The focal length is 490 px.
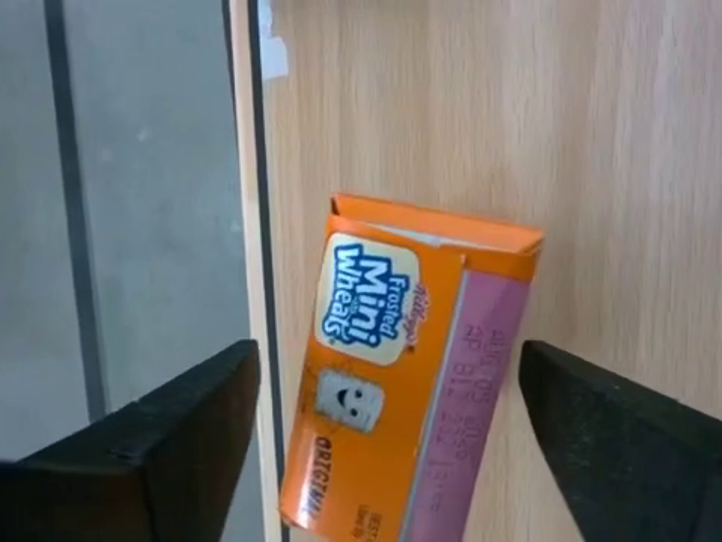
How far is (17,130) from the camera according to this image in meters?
1.394

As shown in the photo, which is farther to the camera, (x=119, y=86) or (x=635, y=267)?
(x=119, y=86)

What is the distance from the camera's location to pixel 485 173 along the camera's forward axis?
0.201 m

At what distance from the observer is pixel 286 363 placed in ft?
0.784

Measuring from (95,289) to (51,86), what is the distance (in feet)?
1.910

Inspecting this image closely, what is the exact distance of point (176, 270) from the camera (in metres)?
1.271

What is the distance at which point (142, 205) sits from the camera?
4.205ft

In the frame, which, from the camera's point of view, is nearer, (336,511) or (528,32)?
(336,511)

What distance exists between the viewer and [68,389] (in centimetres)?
143.7

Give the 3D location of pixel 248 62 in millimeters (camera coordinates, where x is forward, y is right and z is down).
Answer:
(232, -54, -100)

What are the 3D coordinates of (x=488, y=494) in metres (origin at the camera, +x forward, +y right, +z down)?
(0.214, 0.056, 0.098)

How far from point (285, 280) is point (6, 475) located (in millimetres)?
198

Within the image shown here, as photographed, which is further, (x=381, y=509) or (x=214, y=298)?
(x=214, y=298)

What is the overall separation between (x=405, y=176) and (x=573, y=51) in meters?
0.079

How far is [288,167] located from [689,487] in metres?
0.197

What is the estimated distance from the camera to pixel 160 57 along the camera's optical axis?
1217mm

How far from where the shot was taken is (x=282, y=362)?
24.1cm

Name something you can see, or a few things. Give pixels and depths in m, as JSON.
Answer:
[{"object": "orange cereal box", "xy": [411, 378], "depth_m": 0.089}]
